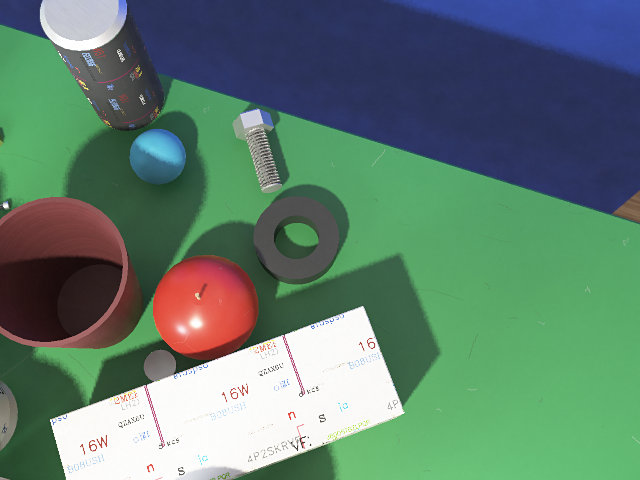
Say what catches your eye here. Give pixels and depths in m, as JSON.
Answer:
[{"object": "coin", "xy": [159, 365], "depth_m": 0.575}, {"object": "bolt", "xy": [259, 146], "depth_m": 0.598}]

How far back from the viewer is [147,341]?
1.906 feet

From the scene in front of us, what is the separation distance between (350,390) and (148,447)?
126mm

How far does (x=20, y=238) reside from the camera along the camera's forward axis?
1.682ft

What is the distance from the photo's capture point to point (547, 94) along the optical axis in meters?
1.124

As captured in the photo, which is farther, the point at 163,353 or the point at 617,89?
the point at 617,89

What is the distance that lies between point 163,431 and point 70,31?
0.809 ft

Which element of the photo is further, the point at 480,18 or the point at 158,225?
the point at 480,18

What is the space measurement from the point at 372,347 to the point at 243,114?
201mm

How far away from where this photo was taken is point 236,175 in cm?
61.3

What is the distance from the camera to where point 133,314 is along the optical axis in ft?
1.799

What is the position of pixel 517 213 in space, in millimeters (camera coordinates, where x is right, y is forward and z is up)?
(145, 606, 19)

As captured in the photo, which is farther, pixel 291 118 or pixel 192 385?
pixel 291 118

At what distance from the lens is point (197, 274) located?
1.738 feet

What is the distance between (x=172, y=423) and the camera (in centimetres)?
49.8

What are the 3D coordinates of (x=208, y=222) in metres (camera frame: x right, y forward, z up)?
(-0.082, 0.604, 0.013)

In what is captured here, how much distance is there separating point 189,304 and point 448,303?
18.6 centimetres

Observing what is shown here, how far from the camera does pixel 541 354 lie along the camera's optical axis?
579 millimetres
